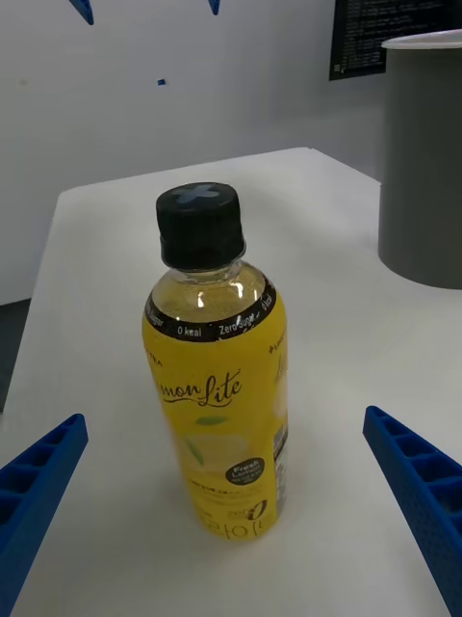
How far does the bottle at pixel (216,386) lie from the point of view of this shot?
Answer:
145 mm
